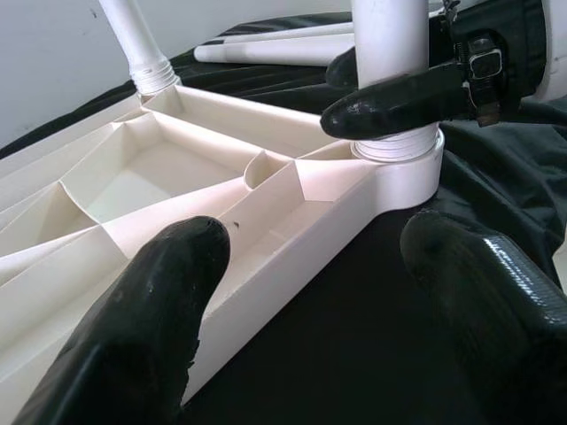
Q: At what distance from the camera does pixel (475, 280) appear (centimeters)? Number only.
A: 6.9
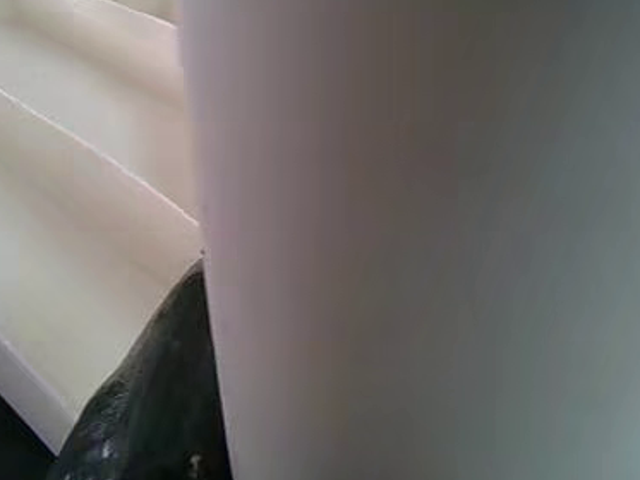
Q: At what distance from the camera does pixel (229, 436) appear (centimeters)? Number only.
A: 6.1
